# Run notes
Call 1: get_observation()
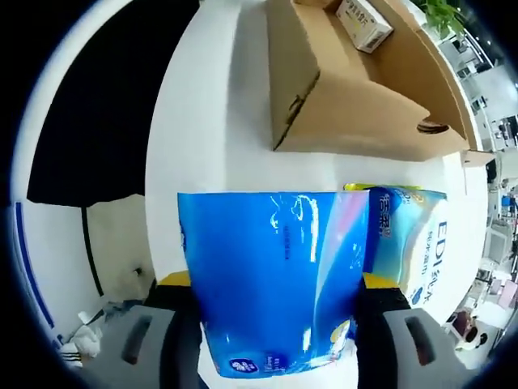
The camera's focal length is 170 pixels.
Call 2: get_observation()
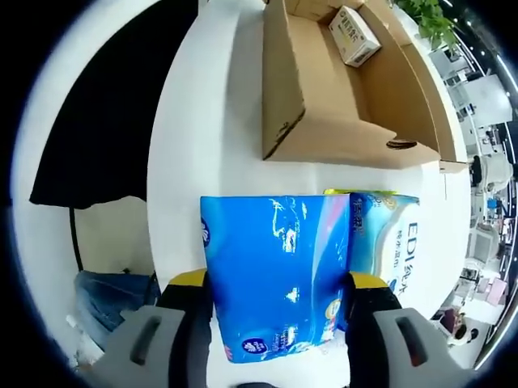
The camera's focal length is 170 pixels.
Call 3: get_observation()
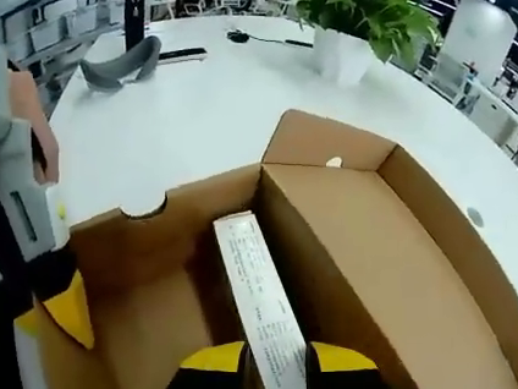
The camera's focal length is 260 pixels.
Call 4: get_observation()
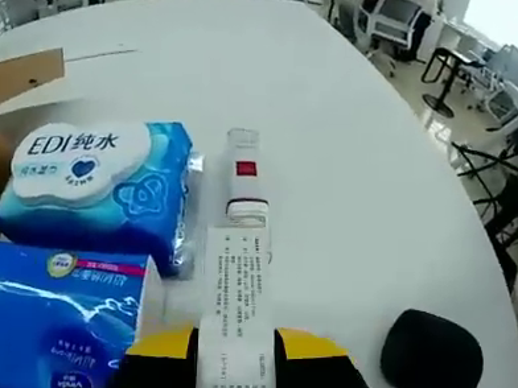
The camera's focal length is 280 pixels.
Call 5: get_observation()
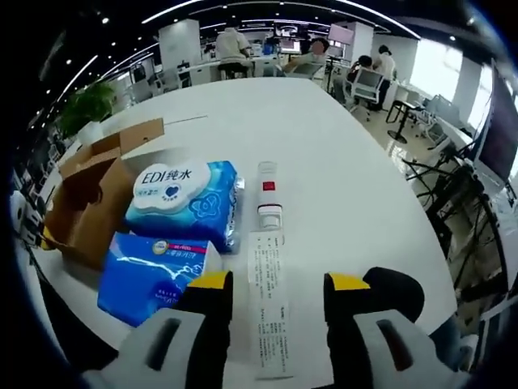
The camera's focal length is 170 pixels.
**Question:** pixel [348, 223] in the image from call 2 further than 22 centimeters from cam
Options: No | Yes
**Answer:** No

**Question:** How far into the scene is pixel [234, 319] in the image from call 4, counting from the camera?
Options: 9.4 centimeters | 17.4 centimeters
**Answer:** 9.4 centimeters

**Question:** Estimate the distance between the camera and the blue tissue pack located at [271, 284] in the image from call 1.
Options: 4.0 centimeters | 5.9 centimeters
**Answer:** 5.9 centimeters

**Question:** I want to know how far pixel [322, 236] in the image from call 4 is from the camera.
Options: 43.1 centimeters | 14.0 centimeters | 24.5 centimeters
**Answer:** 24.5 centimeters

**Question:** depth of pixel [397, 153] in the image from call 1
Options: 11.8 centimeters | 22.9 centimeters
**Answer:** 11.8 centimeters

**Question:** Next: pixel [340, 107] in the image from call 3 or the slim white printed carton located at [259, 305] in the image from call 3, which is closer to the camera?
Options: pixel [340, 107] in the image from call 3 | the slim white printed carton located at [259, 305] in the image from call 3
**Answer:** the slim white printed carton located at [259, 305] in the image from call 3

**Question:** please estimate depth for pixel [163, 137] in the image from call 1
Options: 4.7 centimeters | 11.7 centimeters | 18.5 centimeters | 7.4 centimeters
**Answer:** 11.7 centimeters

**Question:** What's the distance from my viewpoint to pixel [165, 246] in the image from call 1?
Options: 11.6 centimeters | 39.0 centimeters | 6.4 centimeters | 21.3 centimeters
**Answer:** 11.6 centimeters

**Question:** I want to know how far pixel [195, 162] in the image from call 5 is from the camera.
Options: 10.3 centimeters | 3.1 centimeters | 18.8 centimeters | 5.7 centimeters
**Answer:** 18.8 centimeters

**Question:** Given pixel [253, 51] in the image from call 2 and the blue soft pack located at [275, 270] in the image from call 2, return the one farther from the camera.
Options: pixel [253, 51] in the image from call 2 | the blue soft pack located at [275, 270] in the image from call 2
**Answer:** pixel [253, 51] in the image from call 2

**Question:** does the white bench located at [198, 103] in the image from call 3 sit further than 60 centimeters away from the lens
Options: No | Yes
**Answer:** No

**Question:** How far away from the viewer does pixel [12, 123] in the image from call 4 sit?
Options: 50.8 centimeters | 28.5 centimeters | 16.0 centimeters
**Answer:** 28.5 centimeters

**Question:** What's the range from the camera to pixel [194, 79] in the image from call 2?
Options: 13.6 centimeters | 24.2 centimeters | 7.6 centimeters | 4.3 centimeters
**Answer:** 13.6 centimeters

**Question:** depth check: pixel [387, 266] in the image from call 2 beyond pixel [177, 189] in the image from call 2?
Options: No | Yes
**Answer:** No

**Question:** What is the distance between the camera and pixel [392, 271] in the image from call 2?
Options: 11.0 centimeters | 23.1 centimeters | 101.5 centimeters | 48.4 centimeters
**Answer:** 11.0 centimeters

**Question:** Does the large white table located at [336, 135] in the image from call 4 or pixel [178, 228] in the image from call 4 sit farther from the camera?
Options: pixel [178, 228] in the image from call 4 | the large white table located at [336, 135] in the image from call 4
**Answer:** the large white table located at [336, 135] in the image from call 4

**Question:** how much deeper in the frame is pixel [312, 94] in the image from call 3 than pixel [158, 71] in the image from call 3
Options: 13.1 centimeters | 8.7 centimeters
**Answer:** 8.7 centimeters

